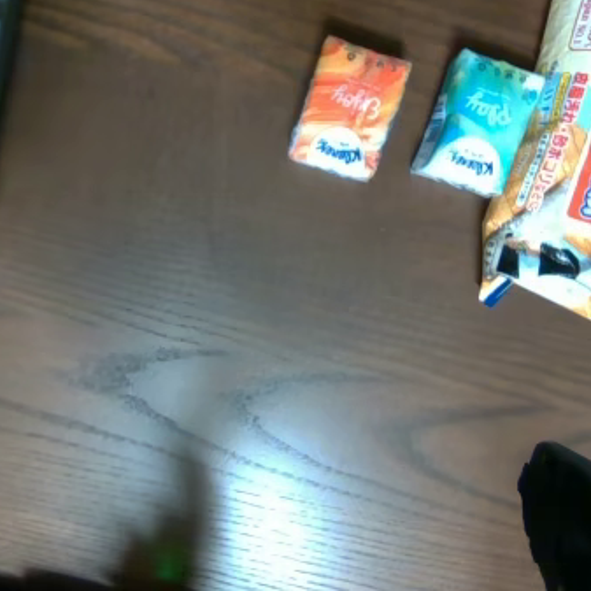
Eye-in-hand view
Question: Can you tell me the distance from the gripper's fingers to the teal packet near (491, 92)? Round it.
Answer: About 31cm.

